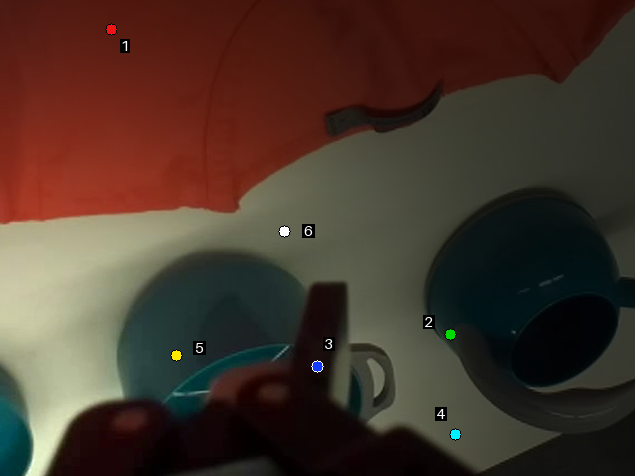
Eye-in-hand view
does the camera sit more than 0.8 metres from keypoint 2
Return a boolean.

false

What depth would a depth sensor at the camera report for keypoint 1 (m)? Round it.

0.35 metres

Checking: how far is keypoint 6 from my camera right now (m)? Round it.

0.45 metres

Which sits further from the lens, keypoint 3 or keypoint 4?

keypoint 4

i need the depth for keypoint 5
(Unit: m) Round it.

0.41 metres

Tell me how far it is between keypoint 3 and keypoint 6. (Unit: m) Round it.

0.33 metres

